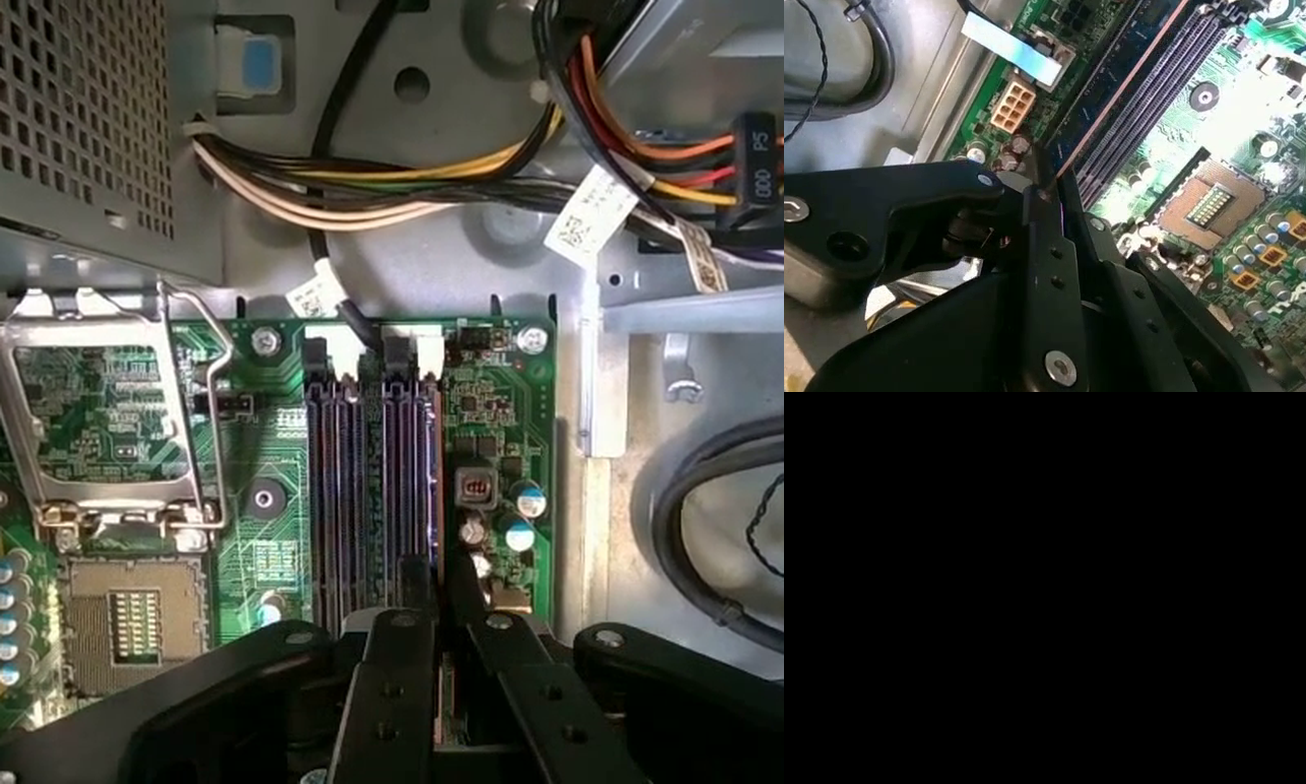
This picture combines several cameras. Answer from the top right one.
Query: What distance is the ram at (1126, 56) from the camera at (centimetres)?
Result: 13.8 centimetres
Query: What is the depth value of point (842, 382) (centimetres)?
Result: 5.3 centimetres
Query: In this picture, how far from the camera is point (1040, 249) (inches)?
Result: 3.7 inches
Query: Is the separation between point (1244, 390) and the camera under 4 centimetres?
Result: No
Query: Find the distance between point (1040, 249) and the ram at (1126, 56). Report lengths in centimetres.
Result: 8.0 centimetres
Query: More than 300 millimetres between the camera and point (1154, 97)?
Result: No
